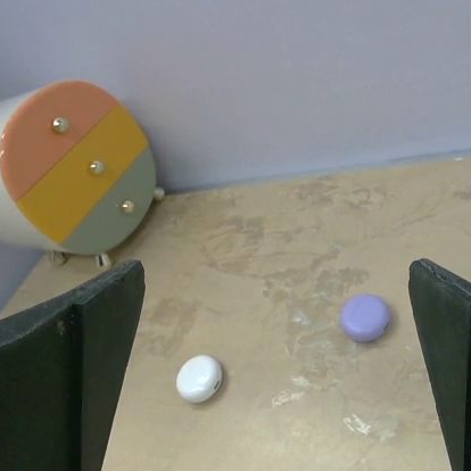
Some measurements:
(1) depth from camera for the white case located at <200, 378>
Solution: Close to 45.6 cm.
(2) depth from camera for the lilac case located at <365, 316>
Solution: Close to 43.4 cm.
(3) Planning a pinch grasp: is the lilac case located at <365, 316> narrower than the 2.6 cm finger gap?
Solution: No.
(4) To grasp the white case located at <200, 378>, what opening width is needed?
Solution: That'd be about 4.9 cm.
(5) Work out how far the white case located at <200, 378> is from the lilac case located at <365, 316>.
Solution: Best guess: 17.9 cm.
